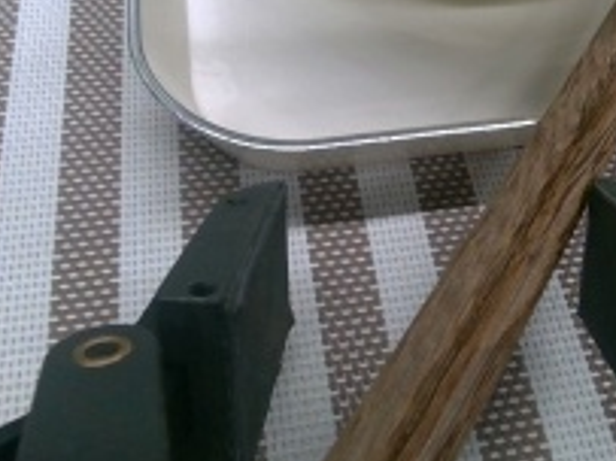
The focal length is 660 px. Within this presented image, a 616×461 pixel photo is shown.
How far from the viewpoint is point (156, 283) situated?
4.75 inches

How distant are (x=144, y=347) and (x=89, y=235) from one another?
61mm

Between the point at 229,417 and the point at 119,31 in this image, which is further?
the point at 119,31

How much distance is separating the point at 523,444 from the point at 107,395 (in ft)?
0.238

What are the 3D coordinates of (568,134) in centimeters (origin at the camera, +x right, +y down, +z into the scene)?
(3.8, -1.4, 9.3)

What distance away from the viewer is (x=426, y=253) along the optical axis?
0.404ft

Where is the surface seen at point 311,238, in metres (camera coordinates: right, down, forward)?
(0.001, 0.001, 0.125)

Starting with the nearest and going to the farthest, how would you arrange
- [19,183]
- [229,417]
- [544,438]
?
[229,417] < [544,438] < [19,183]

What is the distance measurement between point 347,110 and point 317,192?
0.066ft

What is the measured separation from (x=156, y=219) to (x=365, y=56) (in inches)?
2.24

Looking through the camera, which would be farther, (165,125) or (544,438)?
(165,125)

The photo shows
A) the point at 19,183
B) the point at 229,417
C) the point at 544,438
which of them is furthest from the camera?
the point at 19,183

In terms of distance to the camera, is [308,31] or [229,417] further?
[308,31]

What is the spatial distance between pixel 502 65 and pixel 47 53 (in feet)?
0.325

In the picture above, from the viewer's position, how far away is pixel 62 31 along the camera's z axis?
14.8 centimetres

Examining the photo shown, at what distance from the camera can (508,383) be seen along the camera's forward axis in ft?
0.368

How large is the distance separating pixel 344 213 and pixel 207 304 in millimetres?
60

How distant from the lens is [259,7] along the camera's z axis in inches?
5.83

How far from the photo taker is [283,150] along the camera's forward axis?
0.111m

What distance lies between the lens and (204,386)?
73mm

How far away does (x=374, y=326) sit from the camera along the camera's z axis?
11.7 cm

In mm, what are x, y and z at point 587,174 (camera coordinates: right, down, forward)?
(40, -8, 91)

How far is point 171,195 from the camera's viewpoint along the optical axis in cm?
12.9
